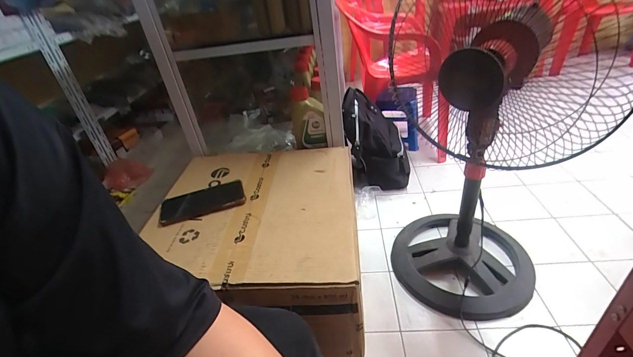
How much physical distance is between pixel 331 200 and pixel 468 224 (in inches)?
23.27

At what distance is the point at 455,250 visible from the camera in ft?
3.25

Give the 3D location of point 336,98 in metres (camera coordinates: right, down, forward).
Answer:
(0.061, -0.242, 0.968)

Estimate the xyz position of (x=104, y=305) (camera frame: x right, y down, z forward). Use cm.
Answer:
(-15.0, 9.0, 22.7)

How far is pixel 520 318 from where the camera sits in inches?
34.17

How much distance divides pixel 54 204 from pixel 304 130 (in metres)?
0.64

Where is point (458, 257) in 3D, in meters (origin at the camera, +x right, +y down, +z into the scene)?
(0.425, 0.237, 0.957)

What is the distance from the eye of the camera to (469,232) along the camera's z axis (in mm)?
1018

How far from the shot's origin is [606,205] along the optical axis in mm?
1191

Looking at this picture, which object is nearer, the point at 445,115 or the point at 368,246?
the point at 368,246

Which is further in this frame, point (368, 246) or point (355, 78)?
point (355, 78)

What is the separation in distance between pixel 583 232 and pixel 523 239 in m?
0.21

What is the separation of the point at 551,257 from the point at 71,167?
126.5 centimetres

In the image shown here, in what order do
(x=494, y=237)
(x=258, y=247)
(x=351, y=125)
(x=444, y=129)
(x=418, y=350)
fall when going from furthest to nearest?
(x=444, y=129) > (x=351, y=125) > (x=494, y=237) > (x=418, y=350) > (x=258, y=247)

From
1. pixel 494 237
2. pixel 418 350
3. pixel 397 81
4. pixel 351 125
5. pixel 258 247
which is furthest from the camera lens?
pixel 397 81

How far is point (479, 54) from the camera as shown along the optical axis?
0.55 meters

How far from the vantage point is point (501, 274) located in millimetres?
943

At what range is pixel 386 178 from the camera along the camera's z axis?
1389 mm

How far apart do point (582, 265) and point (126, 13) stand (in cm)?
259.2

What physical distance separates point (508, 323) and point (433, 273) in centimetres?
22.2

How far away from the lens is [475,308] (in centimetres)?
89.1

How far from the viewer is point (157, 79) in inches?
94.59

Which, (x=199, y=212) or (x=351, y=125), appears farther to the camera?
(x=351, y=125)
